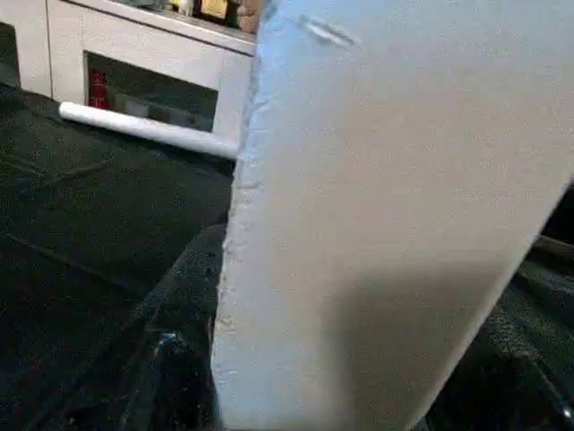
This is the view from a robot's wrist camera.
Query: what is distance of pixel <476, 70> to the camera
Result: 4.8 centimeters.
